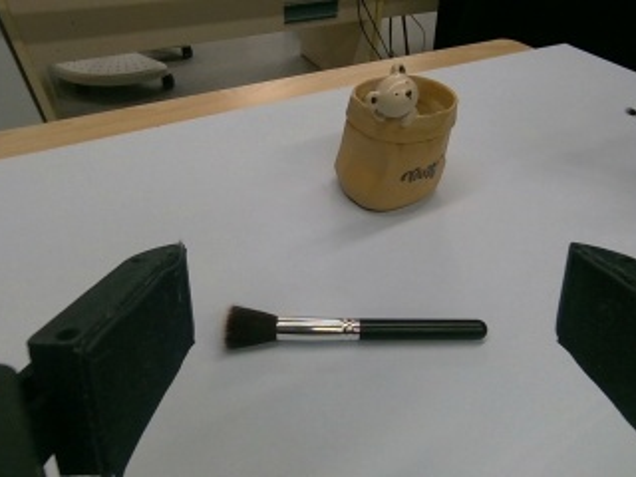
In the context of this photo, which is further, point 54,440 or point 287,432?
point 287,432

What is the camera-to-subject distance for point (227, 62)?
208.6 cm

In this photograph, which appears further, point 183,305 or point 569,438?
point 569,438

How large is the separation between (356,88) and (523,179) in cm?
17.1

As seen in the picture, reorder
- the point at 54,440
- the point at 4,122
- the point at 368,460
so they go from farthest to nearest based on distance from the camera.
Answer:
the point at 4,122 → the point at 368,460 → the point at 54,440

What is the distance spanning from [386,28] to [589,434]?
1.846m

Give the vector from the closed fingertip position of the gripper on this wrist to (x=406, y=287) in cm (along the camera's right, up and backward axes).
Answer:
(4.4, -2.4, -16.1)

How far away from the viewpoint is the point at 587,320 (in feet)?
0.277

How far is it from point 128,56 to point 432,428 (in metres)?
1.964

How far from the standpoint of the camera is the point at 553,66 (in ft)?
1.841

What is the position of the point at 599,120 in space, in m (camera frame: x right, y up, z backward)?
(0.303, 0.128, -0.453)

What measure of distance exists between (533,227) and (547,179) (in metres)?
0.074

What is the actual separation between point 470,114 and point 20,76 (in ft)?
4.156

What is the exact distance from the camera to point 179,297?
89mm

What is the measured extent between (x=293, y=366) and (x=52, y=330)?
0.178 m

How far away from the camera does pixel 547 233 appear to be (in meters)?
0.315

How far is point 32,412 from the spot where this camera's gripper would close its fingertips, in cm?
7.7

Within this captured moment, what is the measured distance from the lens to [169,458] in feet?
0.644

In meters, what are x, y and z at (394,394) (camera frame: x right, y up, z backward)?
(0.039, -0.080, -0.220)

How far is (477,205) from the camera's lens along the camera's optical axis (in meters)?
0.337

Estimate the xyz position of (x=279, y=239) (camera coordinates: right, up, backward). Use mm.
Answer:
(-27, -1, -304)

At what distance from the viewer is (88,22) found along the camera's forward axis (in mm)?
1228

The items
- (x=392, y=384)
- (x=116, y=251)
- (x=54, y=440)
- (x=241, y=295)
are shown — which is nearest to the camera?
(x=54, y=440)

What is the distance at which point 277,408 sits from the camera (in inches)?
8.43

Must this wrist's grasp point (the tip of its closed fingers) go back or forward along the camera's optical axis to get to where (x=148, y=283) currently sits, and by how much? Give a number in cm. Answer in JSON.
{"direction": "back", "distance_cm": 3.5}

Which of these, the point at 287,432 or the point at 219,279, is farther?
the point at 219,279

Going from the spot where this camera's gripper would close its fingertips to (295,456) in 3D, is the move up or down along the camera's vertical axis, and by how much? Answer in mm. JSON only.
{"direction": "down", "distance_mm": 92}
